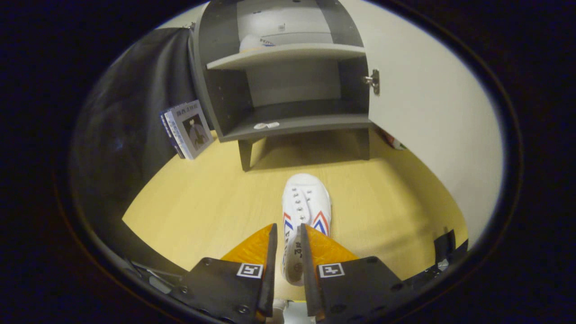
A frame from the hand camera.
What's the range from the camera to the point at (365, 75)? 24.6 cm.
Point to a light wooden tabletop. (202, 202)
